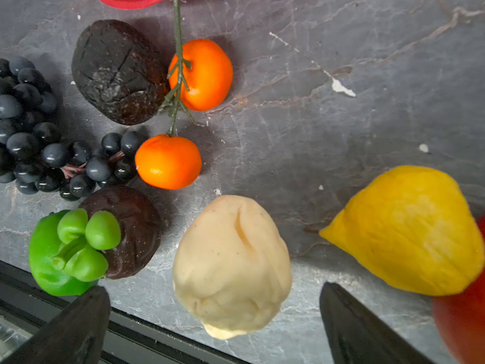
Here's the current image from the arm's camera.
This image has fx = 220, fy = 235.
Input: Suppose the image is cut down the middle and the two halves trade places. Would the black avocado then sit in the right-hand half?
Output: Yes.
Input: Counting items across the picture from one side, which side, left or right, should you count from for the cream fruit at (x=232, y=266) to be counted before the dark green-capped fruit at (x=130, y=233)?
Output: Right.
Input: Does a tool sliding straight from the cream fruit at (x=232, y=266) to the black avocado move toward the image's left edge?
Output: Yes.
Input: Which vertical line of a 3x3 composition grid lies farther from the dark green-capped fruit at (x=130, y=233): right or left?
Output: Right.
